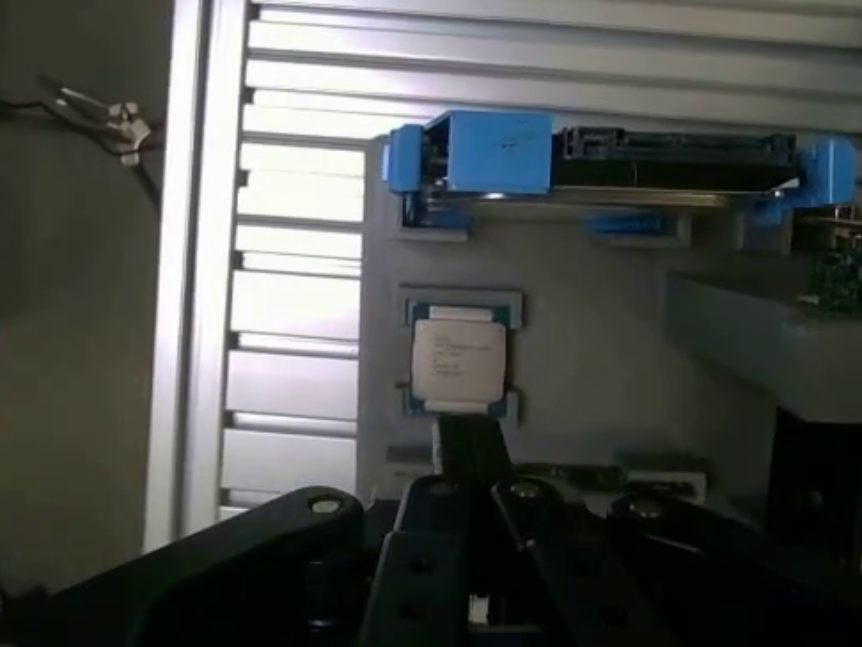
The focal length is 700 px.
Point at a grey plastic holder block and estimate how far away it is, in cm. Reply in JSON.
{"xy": [827, 367], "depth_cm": 19.5}
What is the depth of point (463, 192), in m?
0.179
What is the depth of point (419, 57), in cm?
33.6
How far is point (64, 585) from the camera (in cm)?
120.0
